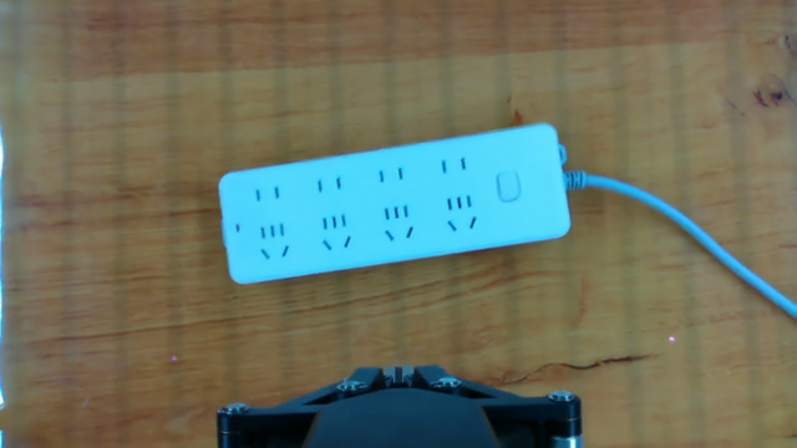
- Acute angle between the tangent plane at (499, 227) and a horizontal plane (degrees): 1
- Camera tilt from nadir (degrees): 5
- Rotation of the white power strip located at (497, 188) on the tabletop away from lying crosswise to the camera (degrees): 8
